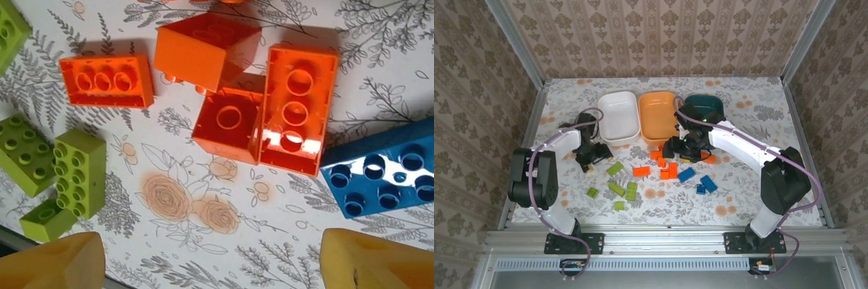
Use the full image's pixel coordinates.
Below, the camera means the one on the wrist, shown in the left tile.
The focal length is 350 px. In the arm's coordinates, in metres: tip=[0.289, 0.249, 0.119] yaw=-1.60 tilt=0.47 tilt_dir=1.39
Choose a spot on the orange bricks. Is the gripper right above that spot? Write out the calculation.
Orange bricks: pixel (294, 110)
Spot straight below the gripper: (294, 122)
Gap right in the picture ≈ -0.001 m
Gap up in the picture ≈ 0.005 m
Picture right, in the arm's axes = (cos(yaw), sin(yaw)) = (cos(-1.60), sin(-1.60)) = (-0.029, -1.000)
Picture up, in the arm's axes = (-sin(yaw), cos(yaw)) = (1.000, -0.029)
Move = gap right × picture right + gap up × picture up = -0.001 × (-0.029, -1.000) + 0.005 × (1.000, -0.029) = (0.005, 0.001) m
Target = tip + move = (0.289, 0.249) + (0.005, 0.001) = (0.294, 0.250) m
Length of the move = √(0.005² + 0.001²) = 0.005 m
Lined up (within 0.02 m)? 0.005 < 0.02, so yes
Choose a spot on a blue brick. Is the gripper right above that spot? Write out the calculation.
Blue brick: pixel (405, 172)
Spot straight below the gripper: (294, 122)
Gap right in the picture ≈ 0.051 m
Gap up in the picture ≈ -0.013 m
Picture right, in the arm's axes = (cos(yaw), sin(yaw)) = (cos(-1.60), sin(-1.60)) = (-0.029, -1.000)
Picture up, in the arm's axes = (-sin(yaw), cos(yaw)) = (1.000, -0.029)
Move = gap right × picture right + gap up × picture up = 0.051 × (-0.029, -1.000) + (-0.013) × (1.000, -0.029) = (-0.014, -0.051) m
Target = tip + move = (0.289, 0.249) + (-0.014, -0.051) = (0.275, 0.198) m
Length of the move = √((-0.014)² + (-0.051)²) = 0.053 m
Lined up (within 0.02 m)? 0.053 ≥ 0.02, so no
